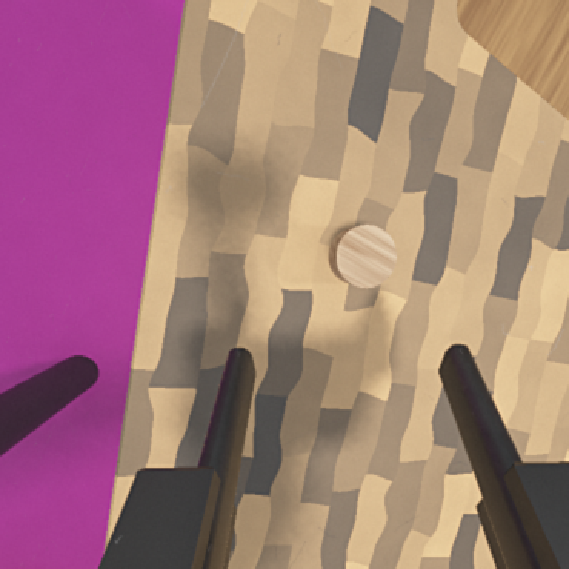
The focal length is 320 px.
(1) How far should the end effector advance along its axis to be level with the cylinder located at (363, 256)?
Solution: 7 centimeters along the approach axis.
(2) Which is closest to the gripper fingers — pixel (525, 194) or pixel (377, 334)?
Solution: closer: pixel (377, 334)
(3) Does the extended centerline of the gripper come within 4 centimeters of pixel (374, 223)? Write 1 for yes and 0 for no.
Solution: 1
